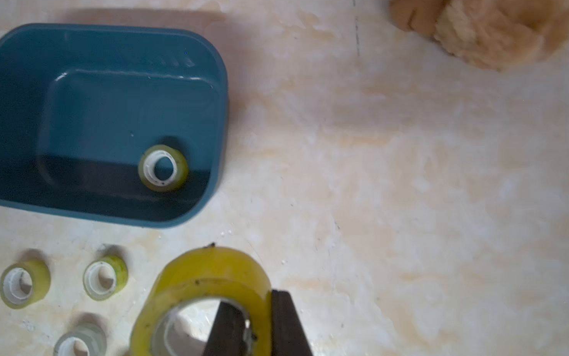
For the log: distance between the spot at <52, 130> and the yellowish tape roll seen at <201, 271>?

12.8 inches

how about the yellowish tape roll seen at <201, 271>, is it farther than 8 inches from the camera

no

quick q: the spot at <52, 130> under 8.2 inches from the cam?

no

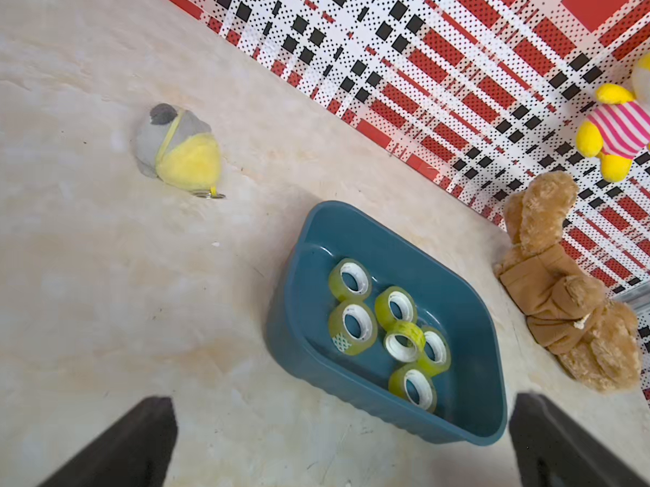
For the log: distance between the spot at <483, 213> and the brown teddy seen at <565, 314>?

10.6 inches

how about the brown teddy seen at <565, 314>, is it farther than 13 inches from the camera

yes

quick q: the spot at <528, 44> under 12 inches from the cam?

no

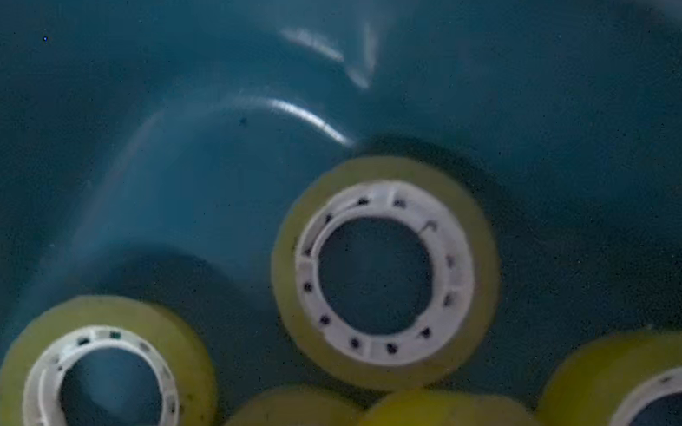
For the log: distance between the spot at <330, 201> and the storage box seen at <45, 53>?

2.5 inches

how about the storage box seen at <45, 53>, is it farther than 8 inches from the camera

no

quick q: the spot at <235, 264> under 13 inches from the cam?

yes

